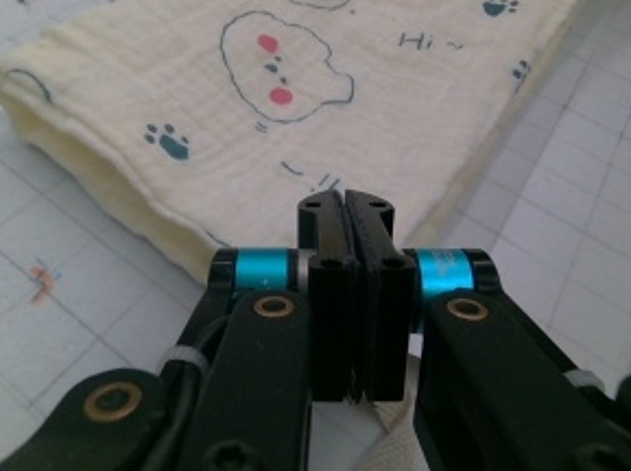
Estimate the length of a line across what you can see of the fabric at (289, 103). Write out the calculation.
Real span ~ 19.5 cm
Edge pixels: (34, 142), (541, 65)
Apparent span = sqrt((541 - 34)**2 + (142 - 65)**2) = 513 px
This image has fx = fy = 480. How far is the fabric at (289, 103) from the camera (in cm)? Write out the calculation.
Depth = focal length * real span / apparent span = 480 * 19.5 / 513 = 18.2 cm
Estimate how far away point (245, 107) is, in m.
0.166
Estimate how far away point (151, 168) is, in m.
0.135
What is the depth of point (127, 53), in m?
0.163
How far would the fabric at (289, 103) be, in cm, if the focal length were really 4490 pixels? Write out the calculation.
Depth = focal length * real span / apparent span = 4490 * 19.5 / 513 = 170.7 cm
